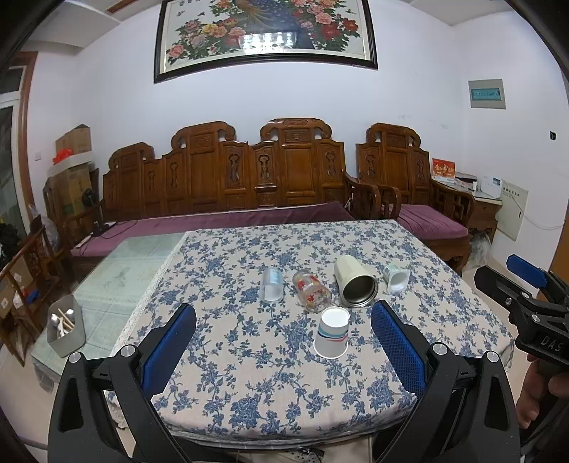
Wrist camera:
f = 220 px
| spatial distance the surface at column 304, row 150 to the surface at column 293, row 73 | 0.636 metres |
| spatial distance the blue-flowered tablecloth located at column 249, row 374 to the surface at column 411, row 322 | 0.372 metres |
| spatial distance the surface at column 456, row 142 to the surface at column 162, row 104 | 2.654 metres |
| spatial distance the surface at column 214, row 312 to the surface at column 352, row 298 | 0.338 metres |
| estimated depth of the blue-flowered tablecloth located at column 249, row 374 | 0.343 metres |
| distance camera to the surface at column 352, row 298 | 0.503 metres |
